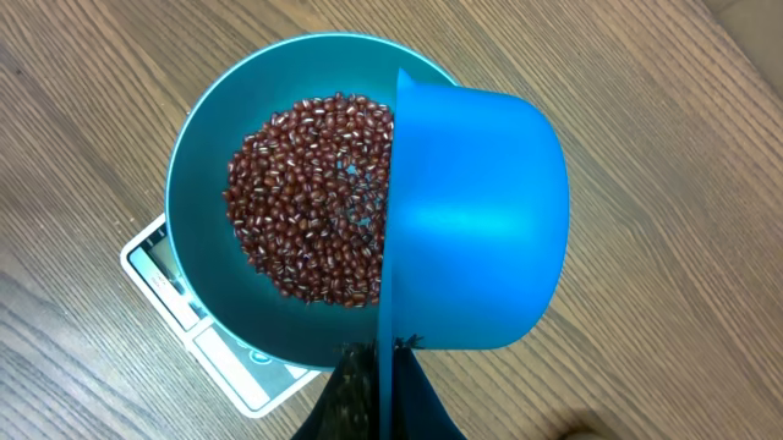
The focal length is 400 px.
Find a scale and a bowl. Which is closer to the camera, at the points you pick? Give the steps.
Scale: at (257, 379), depth ≈ 27.2 cm
Bowl: at (316, 65), depth ≈ 21.5 cm
Compare the depths: 21.5 < 27.2
Closer: bowl
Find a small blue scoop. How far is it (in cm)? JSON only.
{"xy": [477, 214], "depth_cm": 10.1}
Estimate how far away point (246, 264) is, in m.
0.231
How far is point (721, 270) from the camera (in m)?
0.313
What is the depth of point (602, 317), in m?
0.306
